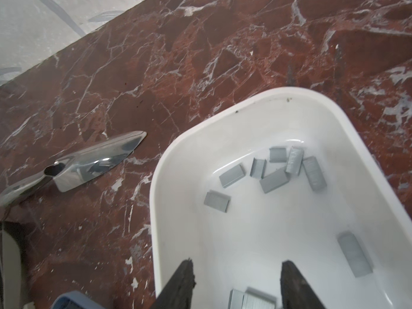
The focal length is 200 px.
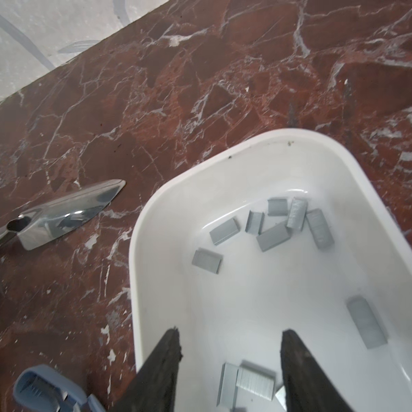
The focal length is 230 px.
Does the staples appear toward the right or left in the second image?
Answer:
right
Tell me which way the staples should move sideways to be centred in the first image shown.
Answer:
left
